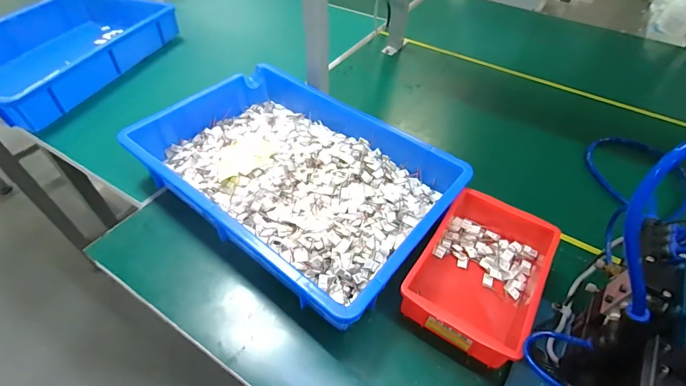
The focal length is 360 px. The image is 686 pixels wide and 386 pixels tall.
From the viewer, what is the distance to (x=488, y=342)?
0.36 metres

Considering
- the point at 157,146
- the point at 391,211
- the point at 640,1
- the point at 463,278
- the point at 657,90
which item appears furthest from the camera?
the point at 640,1

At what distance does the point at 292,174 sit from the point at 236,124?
0.565ft

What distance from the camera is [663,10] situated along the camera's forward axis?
1.02 m

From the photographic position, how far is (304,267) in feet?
1.43

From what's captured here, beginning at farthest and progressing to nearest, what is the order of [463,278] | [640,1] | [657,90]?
1. [640,1]
2. [657,90]
3. [463,278]

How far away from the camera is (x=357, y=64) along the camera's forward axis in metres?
0.83

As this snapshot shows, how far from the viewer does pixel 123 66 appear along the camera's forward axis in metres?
0.75

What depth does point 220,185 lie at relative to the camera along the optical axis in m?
0.53

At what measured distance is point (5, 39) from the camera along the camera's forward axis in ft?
2.52

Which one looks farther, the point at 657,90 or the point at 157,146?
the point at 657,90

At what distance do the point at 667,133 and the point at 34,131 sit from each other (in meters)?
1.08

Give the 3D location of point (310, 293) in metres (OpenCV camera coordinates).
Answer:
(-0.033, 0.103, 0.367)

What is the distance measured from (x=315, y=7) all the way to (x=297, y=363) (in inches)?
19.88

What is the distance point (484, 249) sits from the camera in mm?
483

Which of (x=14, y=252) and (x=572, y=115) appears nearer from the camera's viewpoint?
(x=572, y=115)

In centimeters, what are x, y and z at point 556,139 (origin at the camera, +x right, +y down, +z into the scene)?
(44.4, -11.2, 74.4)

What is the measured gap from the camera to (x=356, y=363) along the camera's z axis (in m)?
0.41

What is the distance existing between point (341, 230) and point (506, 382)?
0.819 ft

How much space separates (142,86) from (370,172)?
1.929 ft

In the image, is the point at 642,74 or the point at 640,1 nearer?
the point at 642,74

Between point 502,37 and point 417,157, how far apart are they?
0.85 metres

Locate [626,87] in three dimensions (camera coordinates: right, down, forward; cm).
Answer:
(85.7, -31.9, 108.0)
